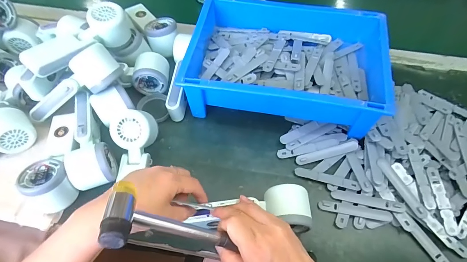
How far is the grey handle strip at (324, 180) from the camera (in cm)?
41.2
